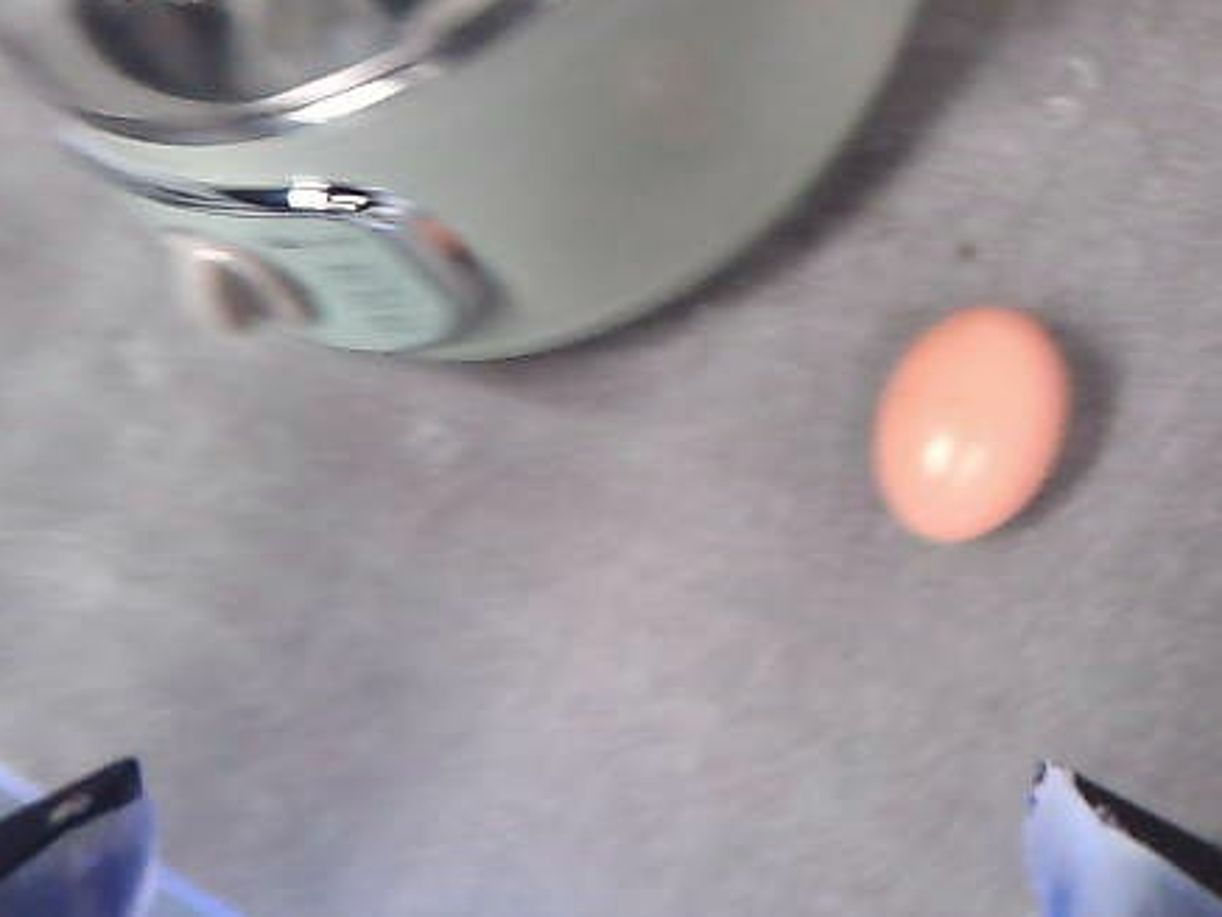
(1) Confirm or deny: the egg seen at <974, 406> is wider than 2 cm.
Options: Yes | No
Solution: Yes
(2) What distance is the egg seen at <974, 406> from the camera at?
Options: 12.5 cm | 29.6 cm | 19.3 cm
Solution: 29.6 cm
